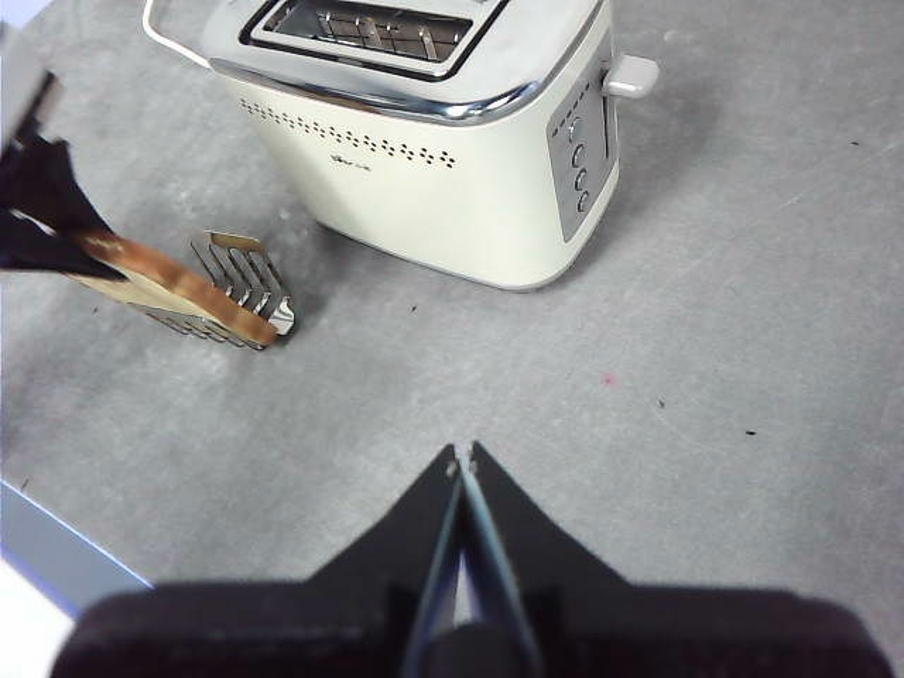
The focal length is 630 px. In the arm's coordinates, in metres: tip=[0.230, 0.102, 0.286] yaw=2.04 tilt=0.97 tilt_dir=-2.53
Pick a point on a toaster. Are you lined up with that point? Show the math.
Toaster: at (425, 141)
Where the gripper would land, going straight down: (553, 666)
Gap right in the image ≈ -0.042 m
Gap up in the image ≈ 0.233 m
Image right, in the arm's axes = (cos(yaw), sin(yaw)) = (cos(2.04), sin(2.04)) = (-0.452, 0.892)
Image up, in the arm's axes = (-sin(yaw), cos(yaw)) = (-0.892, -0.452)
Move = gap right * image right + gap up * image up = -0.042 * (-0.452, 0.892) + 0.233 * (-0.892, -0.452) = (-0.189, -0.143) m
Target = tip + move = (0.230, 0.102) + (-0.189, -0.143) = (0.041, -0.041) m
Distance to move = sqrt((-0.189)^2 + (-0.143)^2) = 0.237 m
Lined up (within 0.02 m)? 0.237 >= 0.02, so no
